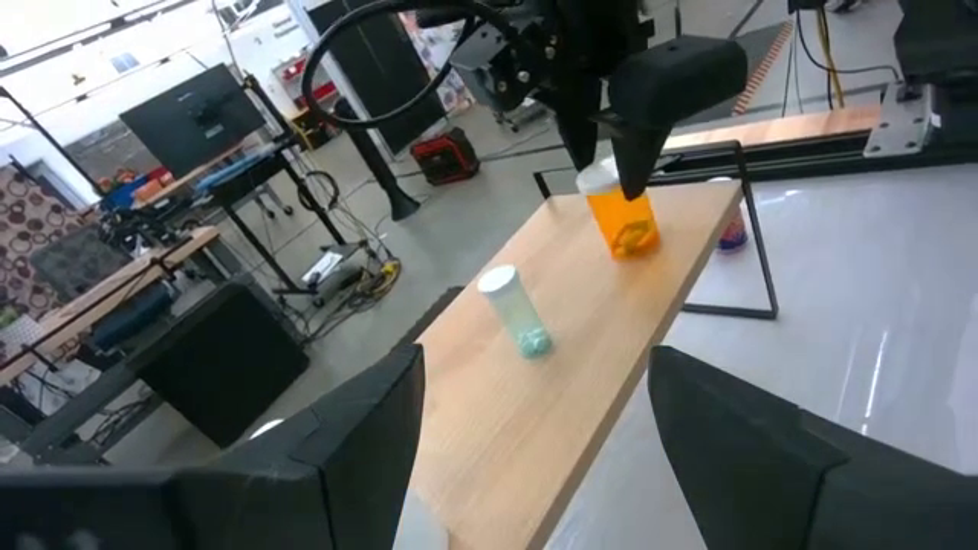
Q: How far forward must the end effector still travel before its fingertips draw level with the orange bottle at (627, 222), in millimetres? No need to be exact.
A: 256
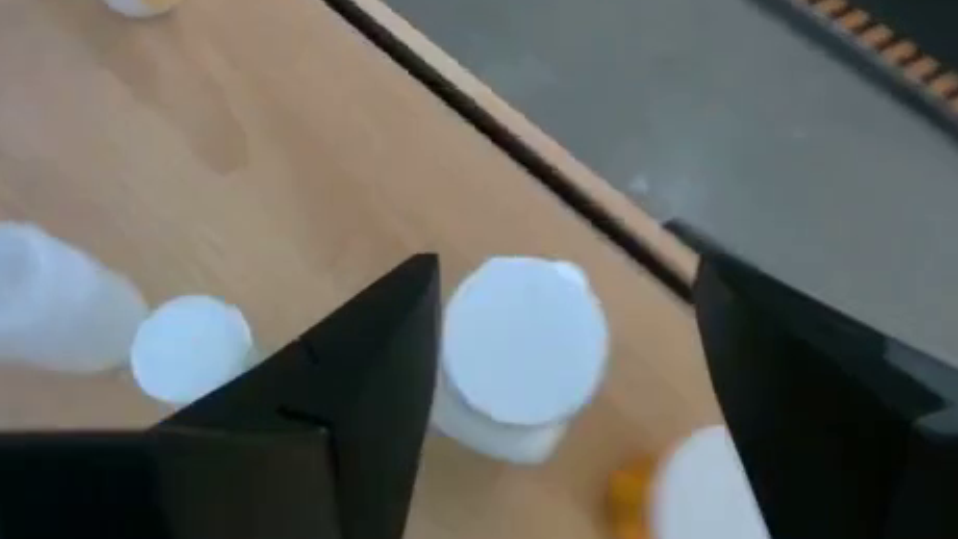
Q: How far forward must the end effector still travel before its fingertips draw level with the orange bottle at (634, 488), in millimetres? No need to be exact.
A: 70
